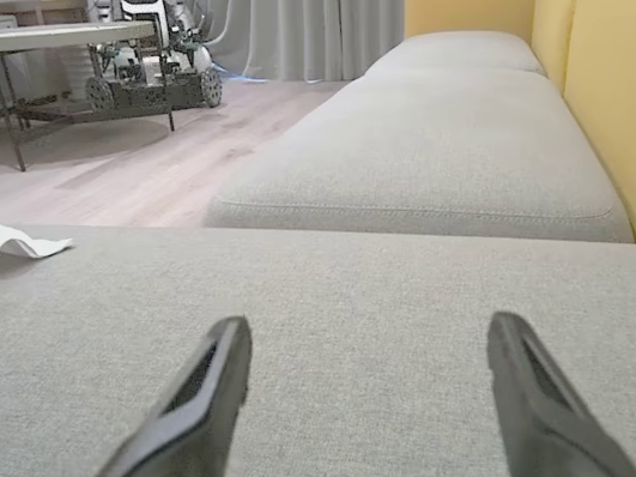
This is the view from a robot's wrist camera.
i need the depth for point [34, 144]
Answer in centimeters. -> about 264.1cm
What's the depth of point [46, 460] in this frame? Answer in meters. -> about 0.307m
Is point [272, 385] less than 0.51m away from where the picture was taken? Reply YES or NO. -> YES
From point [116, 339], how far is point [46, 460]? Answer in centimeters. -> about 10.0cm
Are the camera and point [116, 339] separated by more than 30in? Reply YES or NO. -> NO
